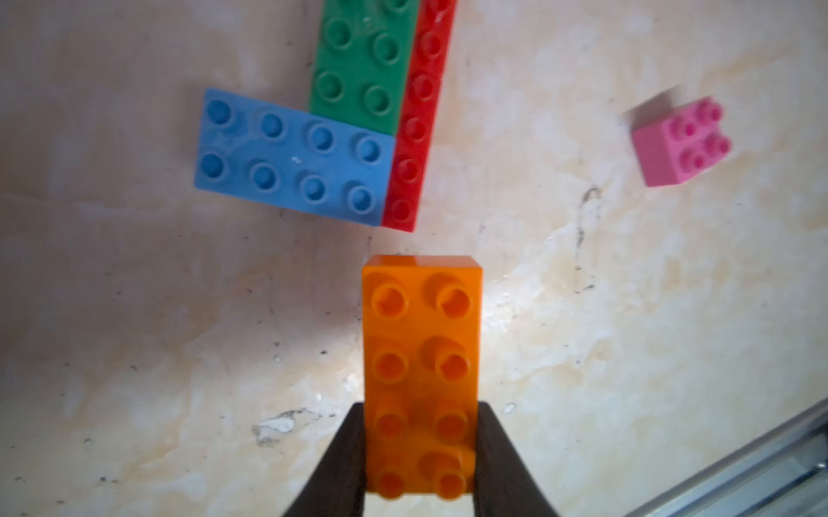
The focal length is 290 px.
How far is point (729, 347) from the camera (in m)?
0.191
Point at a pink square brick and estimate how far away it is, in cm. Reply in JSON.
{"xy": [682, 144], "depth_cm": 14.6}
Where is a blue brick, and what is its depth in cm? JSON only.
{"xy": [280, 157], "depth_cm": 9.9}
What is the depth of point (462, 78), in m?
0.144
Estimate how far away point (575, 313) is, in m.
0.169
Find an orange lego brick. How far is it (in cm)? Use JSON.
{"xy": [421, 293], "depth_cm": 7.4}
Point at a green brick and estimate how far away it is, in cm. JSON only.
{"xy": [366, 31], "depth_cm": 9.8}
